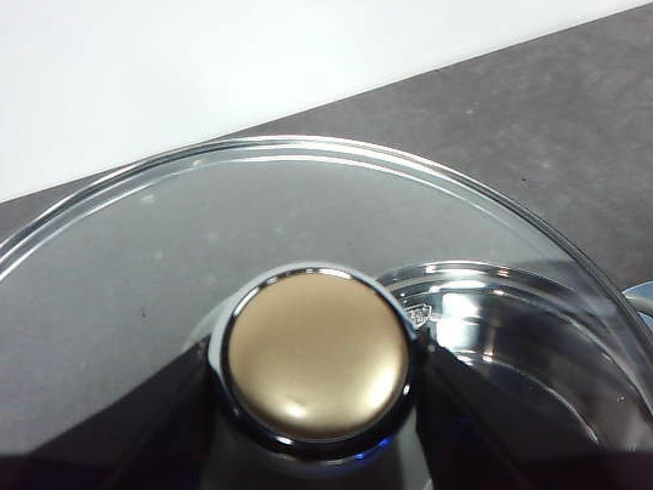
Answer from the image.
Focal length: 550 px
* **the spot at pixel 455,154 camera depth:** 73.0 cm
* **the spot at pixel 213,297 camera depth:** 19.7 cm
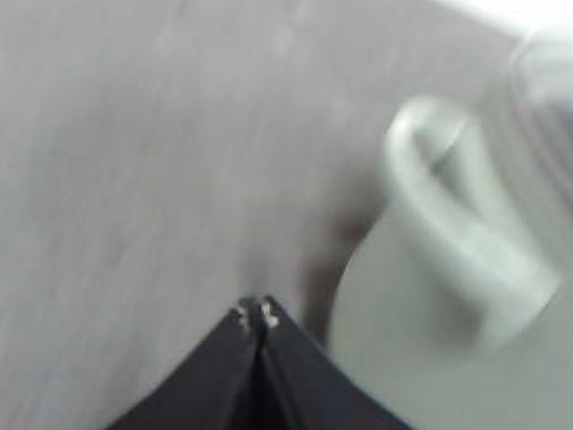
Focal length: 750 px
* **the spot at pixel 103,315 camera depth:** 28.8 cm
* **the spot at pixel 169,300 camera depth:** 31.0 cm
